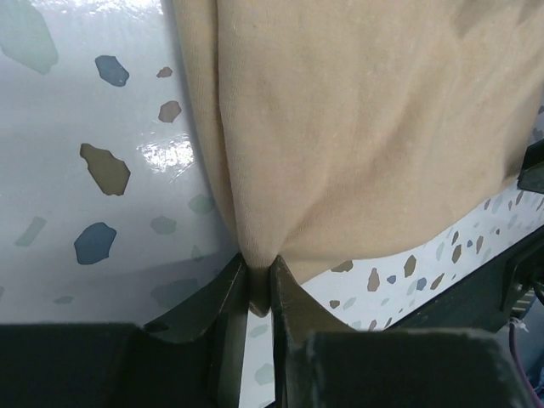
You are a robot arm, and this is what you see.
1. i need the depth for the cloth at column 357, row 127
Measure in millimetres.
~162 millimetres
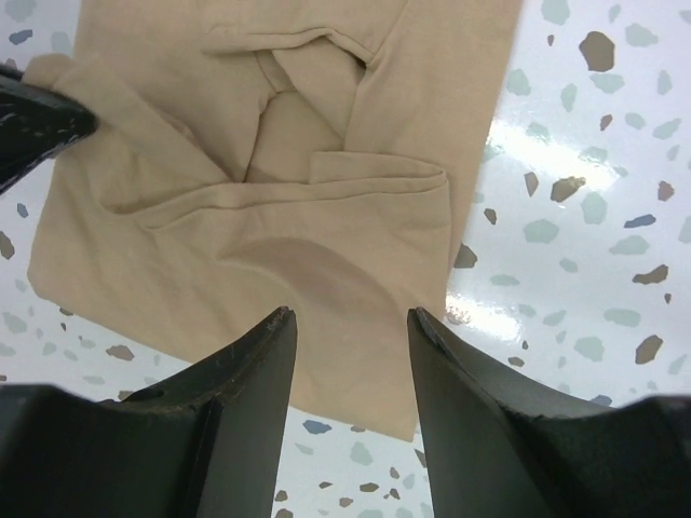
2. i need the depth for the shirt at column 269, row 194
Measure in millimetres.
~251 millimetres
